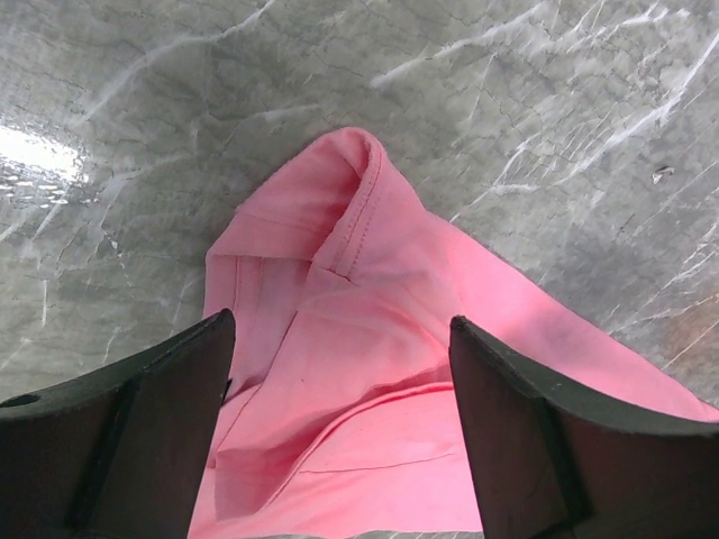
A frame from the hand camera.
end effector tip to the pink cloth @ (343,281) distance: 2 in
